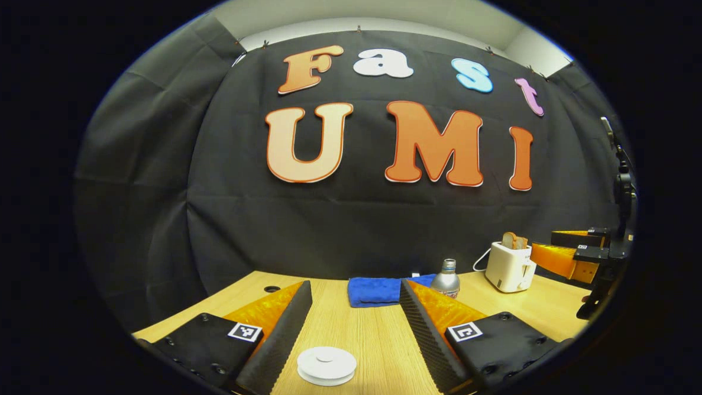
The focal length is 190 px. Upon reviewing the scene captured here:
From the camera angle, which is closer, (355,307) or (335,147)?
(355,307)

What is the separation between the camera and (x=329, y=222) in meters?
0.615

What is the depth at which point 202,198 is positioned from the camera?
564 mm

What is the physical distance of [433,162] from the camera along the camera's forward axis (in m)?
0.566

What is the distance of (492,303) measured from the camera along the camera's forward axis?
1.076 feet

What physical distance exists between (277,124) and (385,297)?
0.735m

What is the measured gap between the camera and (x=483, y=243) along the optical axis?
566 mm

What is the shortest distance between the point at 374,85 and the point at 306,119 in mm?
295

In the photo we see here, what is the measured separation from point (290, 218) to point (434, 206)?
489mm

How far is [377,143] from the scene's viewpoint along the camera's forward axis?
23.28 inches

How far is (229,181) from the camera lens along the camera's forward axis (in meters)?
0.606

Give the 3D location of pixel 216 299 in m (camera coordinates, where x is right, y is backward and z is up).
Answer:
(-0.385, -0.360, -0.324)

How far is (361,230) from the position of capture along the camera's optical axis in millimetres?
610

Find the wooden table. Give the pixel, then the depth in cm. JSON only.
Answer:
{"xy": [352, 336], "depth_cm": 29.4}

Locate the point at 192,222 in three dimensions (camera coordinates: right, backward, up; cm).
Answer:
(-62.4, -54.5, -10.4)

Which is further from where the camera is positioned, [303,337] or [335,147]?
[335,147]

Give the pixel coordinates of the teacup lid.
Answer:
(326, 364)

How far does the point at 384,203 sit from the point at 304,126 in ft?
1.350

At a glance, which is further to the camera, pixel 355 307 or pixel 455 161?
pixel 455 161
